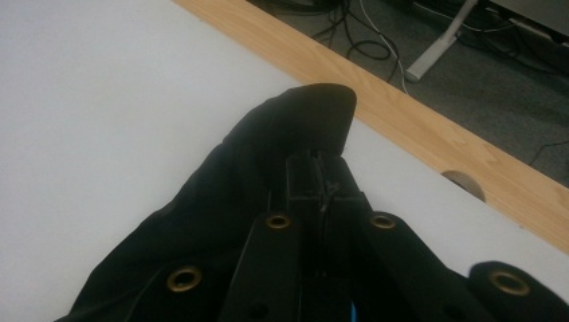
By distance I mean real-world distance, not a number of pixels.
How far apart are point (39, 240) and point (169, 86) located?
0.168 m

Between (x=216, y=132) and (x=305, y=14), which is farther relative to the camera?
(x=305, y=14)

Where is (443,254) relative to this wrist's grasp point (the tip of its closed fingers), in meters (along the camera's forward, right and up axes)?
(0.121, 0.120, -0.069)

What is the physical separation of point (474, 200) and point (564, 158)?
1.310 metres

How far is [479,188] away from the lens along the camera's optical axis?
29.7 centimetres

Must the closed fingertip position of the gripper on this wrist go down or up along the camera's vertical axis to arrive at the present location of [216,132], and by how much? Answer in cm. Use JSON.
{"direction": "up", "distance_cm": 3.3}

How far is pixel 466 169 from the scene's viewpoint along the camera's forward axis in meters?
0.308

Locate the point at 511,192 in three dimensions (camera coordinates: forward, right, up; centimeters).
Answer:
(29.9, 23.5, -3.3)

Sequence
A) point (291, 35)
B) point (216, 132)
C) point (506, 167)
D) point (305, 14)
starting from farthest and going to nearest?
point (305, 14), point (291, 35), point (506, 167), point (216, 132)

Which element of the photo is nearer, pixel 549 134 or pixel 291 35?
pixel 291 35

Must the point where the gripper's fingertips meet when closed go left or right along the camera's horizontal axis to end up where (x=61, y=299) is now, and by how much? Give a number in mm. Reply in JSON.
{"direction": "left", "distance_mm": 152}

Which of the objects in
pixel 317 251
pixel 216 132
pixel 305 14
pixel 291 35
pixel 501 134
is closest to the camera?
pixel 317 251

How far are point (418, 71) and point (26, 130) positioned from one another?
4.513 ft

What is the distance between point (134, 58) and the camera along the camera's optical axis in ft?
1.007

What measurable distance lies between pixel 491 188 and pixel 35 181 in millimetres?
414

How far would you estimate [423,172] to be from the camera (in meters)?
0.274

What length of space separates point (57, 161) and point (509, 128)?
1508 millimetres

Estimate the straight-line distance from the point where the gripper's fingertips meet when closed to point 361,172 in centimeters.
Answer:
16.5

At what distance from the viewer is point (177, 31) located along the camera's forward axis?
338 mm

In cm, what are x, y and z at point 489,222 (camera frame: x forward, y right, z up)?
(25.5, 18.0, -5.4)

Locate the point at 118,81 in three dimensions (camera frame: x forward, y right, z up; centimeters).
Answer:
(28.8, -16.4, 7.9)

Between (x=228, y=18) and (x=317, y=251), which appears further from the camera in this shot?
(x=228, y=18)

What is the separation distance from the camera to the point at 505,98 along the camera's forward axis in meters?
1.310

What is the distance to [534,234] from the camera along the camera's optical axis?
0.277 metres

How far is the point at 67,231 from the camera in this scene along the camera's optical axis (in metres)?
0.208

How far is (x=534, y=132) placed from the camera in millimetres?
1224

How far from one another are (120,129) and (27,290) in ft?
0.438
